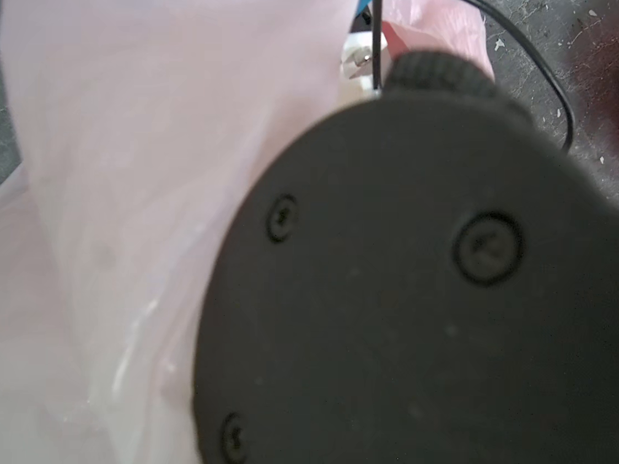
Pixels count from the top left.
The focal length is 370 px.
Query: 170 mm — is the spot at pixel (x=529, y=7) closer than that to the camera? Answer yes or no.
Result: no
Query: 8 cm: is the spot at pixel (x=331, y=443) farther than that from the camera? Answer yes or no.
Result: no
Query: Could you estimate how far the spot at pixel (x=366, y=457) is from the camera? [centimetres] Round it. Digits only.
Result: 4
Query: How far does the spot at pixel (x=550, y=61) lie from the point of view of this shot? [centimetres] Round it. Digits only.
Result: 32
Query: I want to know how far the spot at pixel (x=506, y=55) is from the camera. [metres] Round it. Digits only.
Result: 0.31
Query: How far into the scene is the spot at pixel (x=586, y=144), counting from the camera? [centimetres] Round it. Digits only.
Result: 32
